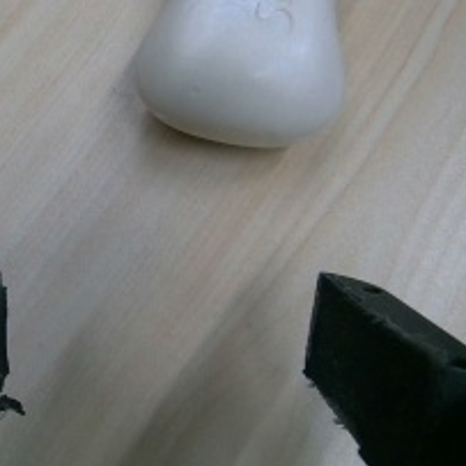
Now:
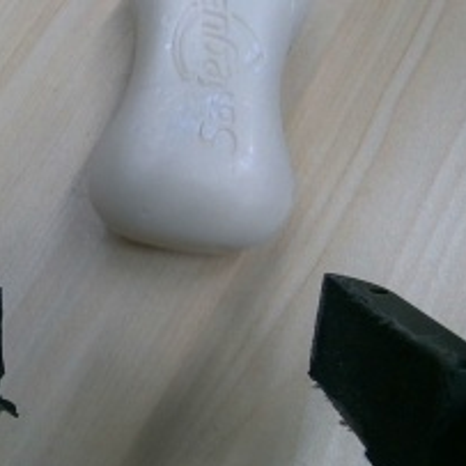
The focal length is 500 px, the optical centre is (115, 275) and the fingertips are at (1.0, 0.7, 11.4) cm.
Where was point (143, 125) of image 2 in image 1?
[198, 3]
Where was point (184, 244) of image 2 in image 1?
[230, 134]
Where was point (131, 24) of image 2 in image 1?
out of view
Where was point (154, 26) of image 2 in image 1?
out of view
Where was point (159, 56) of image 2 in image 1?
out of view
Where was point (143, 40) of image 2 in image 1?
out of view
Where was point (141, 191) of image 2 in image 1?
[192, 68]
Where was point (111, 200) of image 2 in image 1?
[159, 80]
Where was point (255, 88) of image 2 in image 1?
out of view
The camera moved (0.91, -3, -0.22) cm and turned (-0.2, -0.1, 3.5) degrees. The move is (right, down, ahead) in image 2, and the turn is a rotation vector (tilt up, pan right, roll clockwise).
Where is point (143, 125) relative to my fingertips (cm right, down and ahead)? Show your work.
Match in image 1: (198, 3)
Lens distortion: small
Without the rotation = (198, 3) rotated by (0.2, 0.1, -3.5) degrees = (182, -4)
Parallax in y = -4 − 125 = -129 px
Pixels from centre = -4 − 275 = -279 px
Depth = (focal length × move down − pixels from centre × move ahead) ÷ parallax = (500 × (-3) − (-279) × (-0.22)) ÷ (-129) = (-1500 − 61.38) ÷ (-129) = -1561.38 ÷ (-129) = 12.1 cm
Right of the camera = (x − centre x) × depth ÷ focal length = (143 − 115) × 12.1 ÷ 500 = 0.7 cm
Down from the camera = (y − centre y) × depth ÷ focal length = (125 − 275) × 12.1 ÷ 500 = -3.6 cm
Offset = (right, down, depth) − fingertips = (0.7, -3.6, 12.1) − (1.0, 0.7, 11.4) = (-0.3, -4.3, 0.7) cm
Would closing now pinch that exact spot? no
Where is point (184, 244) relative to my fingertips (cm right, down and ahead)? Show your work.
Match in image 1: (230, 134)
Lens distortion: small
Without the rotation = (230, 134) rotated by (0.2, 0.1, -3.5) degrees = (222, 125)
Parallax in y = 125 − 244 = -119 px
Pixels from centre = 125 − 275 = -150 px
Depth = (focal length × move down − pixels from centre × move ahead) ÷ parallax = (500 × (-3) − (-150) × (-0.22)) ÷ (-119) = (-1500 − 33) ÷ (-119) = -1533 ÷ (-119) = 12.9 cm
Right of the camera = (x − centre x) × depth ÷ focal length = (184 − 115) × 12.9 ÷ 500 = 1.8 cm
Down from the camera = (y − centre y) × depth ÷ focal length = (244 − 275) × 12.9 ÷ 500 = -0.8 cm
Offset = (right, down, depth) − fingertips = (1.8, -0.8, 12.9) − (1.0, 0.7, 11.4) = (0.8, -1.5, 1.5) cm
Would closing now pinch that exact spot? no
